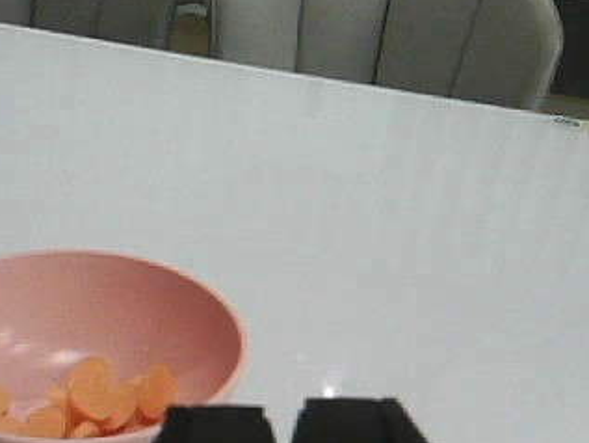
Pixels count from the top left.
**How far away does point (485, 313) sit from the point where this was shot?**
21.4 in

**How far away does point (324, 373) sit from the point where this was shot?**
18.2 in

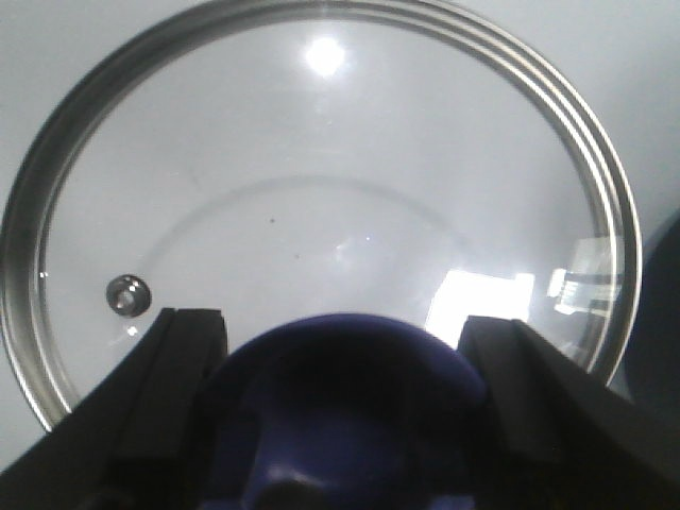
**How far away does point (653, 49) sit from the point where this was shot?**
8.7 in

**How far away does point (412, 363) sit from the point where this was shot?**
3.7 in

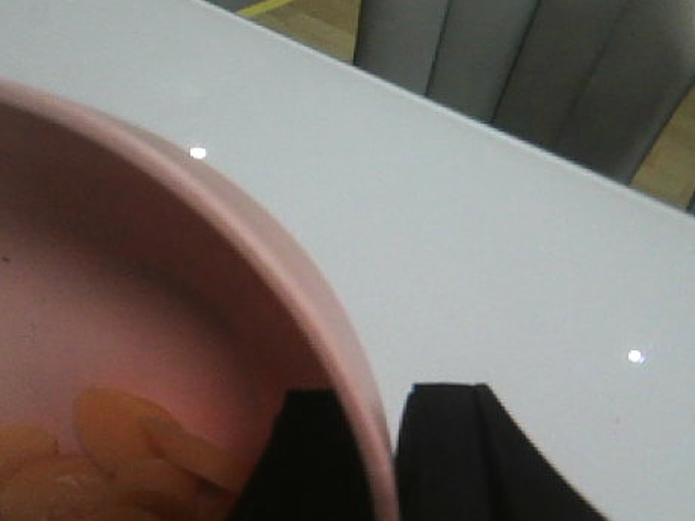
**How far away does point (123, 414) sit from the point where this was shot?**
5.9 in

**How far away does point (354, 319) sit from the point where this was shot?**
17.9 in

